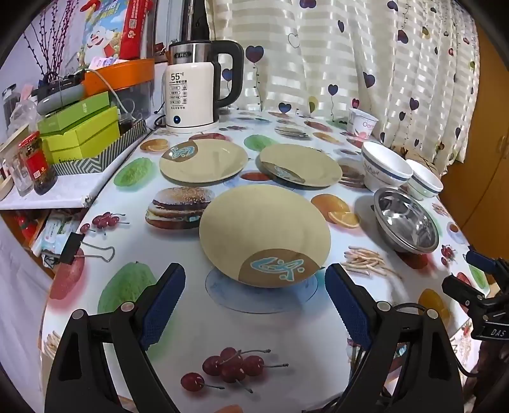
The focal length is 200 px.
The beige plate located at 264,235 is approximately 147 mm in width.
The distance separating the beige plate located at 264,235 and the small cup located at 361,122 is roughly 563 mm.
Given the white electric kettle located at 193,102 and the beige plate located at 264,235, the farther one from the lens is the white electric kettle.
